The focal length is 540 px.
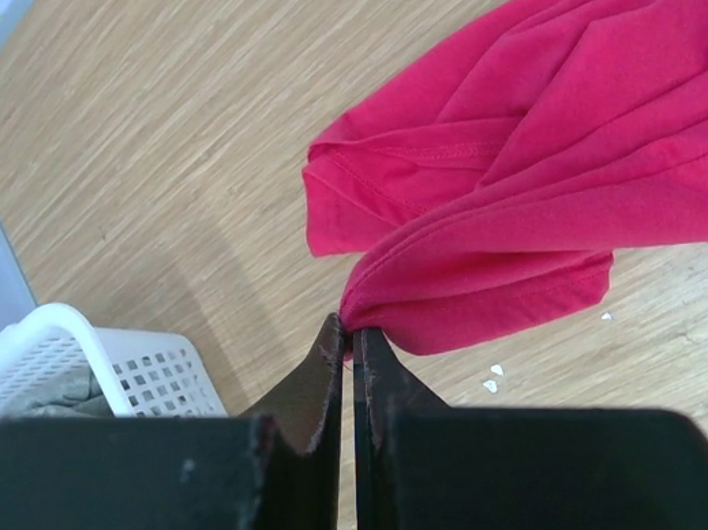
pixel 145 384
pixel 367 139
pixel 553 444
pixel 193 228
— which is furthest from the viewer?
pixel 193 228

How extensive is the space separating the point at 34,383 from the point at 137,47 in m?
0.256

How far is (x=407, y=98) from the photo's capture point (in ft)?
0.970

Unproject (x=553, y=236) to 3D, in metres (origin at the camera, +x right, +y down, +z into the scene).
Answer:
(0.069, -0.010, 0.185)

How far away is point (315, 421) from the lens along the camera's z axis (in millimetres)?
79

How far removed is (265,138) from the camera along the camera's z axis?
356mm

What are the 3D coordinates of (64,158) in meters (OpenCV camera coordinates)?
(-0.239, -0.088, 0.445)

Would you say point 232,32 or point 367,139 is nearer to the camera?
point 367,139

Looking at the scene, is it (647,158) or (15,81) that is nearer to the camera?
(647,158)

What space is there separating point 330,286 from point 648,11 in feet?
0.728

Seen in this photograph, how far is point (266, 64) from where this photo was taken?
1.148ft

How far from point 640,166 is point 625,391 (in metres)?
0.125

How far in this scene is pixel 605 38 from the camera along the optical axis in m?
0.222

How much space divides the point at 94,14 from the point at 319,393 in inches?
17.16

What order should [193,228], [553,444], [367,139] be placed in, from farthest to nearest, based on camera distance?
1. [193,228]
2. [367,139]
3. [553,444]

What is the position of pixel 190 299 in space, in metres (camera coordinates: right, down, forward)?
(-0.121, 0.025, 0.398)

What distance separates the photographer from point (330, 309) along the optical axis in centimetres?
34.6

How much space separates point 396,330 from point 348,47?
22.5cm

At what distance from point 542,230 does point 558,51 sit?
108 mm

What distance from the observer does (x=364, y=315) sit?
5.92 inches

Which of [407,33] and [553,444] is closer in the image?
[553,444]

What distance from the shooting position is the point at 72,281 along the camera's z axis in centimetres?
45.5

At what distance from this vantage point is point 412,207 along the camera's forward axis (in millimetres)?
296
